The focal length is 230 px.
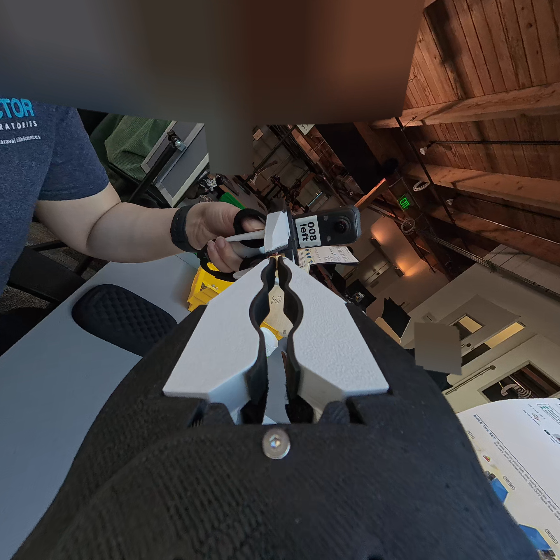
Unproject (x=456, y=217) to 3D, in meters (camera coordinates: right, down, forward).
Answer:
(3.755, -1.324, 4.995)

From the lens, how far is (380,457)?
0.048 meters

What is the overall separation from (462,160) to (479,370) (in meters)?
3.433

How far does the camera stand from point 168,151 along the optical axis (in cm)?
70.6

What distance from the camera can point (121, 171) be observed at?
3.101 feet

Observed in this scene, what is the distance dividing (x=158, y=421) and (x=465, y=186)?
16.278 feet

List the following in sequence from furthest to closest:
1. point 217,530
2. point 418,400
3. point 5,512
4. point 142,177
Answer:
point 142,177 → point 5,512 → point 418,400 → point 217,530

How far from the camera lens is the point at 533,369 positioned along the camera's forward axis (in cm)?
340.6

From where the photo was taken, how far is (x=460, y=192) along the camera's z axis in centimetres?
446.1

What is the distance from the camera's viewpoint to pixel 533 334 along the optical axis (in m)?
3.599

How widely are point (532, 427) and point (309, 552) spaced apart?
0.632 metres

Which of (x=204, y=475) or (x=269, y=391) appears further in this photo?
(x=269, y=391)

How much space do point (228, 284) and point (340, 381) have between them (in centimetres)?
77.2

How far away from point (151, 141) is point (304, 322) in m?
1.201

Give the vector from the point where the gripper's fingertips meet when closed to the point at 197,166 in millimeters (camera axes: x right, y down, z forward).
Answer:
(-242, -322, 543)

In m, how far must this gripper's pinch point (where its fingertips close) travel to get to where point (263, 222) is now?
0.094

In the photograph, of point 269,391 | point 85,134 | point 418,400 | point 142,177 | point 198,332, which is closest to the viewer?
point 418,400

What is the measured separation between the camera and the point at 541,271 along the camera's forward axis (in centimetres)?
392.2

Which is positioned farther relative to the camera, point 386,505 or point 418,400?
point 418,400

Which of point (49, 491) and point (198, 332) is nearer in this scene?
point (198, 332)

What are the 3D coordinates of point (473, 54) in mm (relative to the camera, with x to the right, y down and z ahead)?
(2056, -2387, 2493)

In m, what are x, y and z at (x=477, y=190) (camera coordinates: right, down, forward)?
(3.000, -1.359, 3.561)

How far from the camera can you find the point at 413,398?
62 millimetres

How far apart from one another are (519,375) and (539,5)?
13.750ft

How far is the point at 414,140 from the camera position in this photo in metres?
4.423

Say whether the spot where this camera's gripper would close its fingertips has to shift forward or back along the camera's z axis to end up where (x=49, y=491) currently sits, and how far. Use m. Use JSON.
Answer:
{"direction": "forward", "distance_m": 0.100}

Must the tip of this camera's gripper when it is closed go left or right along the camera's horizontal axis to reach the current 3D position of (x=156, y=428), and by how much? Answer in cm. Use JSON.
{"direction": "left", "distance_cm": 2.8}
